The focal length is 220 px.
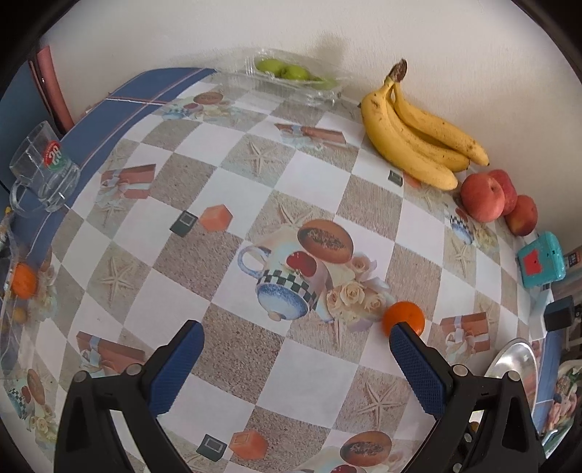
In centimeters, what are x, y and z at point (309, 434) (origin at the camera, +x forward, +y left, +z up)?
(13.7, -1.1, -14.3)

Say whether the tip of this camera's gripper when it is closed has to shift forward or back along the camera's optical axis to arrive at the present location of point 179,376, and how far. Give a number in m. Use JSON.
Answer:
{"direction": "back", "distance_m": 0.056}

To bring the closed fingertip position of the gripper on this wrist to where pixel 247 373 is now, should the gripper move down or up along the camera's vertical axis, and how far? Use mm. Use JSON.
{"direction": "down", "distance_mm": 55}

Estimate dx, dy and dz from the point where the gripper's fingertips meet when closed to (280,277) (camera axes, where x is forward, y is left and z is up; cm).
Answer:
(5.3, 1.2, 1.7)

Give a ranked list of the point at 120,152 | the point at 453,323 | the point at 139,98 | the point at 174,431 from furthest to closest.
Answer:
1. the point at 139,98
2. the point at 120,152
3. the point at 453,323
4. the point at 174,431

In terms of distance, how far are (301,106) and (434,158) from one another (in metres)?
0.206

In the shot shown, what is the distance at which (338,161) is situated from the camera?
9.32 inches

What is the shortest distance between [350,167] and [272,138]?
3.83 inches

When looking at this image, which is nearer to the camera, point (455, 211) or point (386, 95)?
point (386, 95)

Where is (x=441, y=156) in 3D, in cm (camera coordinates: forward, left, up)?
(23.7, -20.2, 13.7)

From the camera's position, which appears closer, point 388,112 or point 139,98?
point 388,112

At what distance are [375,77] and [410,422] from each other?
460 millimetres

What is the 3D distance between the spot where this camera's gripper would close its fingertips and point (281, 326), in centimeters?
4.5

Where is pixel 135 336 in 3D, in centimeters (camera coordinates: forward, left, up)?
(14.6, 13.6, -6.8)

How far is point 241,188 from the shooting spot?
0.208 meters

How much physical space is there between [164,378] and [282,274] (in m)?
0.130

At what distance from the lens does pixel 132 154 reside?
207mm

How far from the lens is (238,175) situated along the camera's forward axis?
0.696 ft

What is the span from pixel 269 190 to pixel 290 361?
15.6 cm

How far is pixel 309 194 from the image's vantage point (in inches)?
8.45

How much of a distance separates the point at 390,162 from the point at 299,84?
15.3cm

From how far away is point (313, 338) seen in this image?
6.66 inches

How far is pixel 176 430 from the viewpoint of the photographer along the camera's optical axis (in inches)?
4.80

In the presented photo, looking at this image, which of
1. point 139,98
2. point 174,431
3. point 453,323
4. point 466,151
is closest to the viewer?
point 174,431

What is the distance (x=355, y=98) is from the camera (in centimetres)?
30.6

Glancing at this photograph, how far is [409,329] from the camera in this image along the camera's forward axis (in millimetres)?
95
